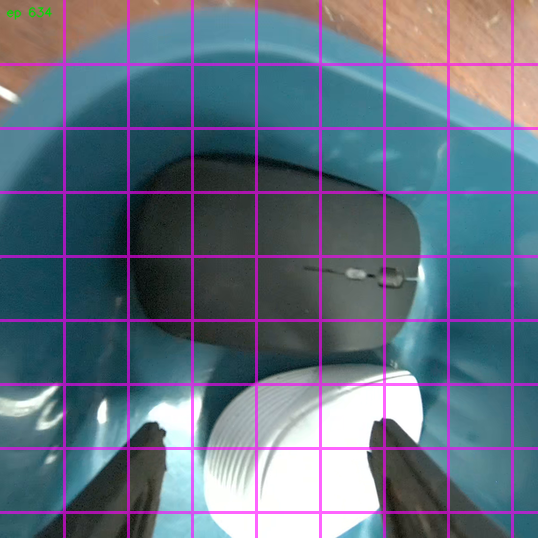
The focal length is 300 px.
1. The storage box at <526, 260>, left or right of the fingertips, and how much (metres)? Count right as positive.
0.088
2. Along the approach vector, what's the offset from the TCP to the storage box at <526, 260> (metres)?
0.027
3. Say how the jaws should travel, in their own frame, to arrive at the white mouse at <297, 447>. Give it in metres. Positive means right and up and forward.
0.011, -0.002, -0.002
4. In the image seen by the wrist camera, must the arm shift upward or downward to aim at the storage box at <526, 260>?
up
